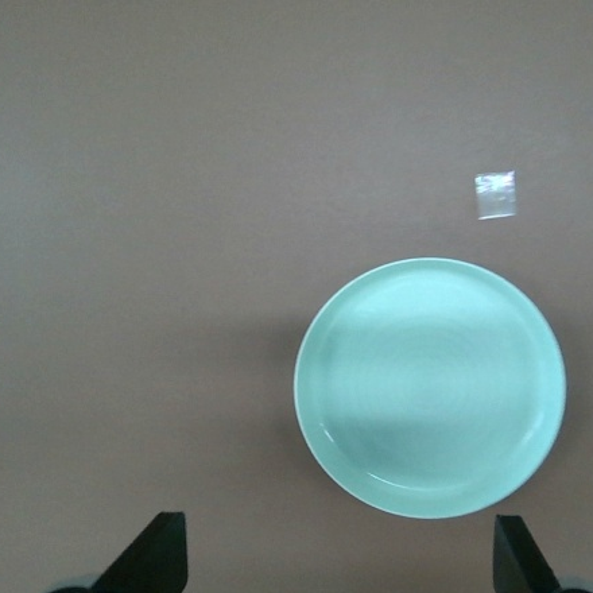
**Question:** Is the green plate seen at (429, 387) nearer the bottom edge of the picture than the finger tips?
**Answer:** No

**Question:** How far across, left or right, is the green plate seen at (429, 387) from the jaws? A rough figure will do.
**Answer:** Right: 0.05 meters

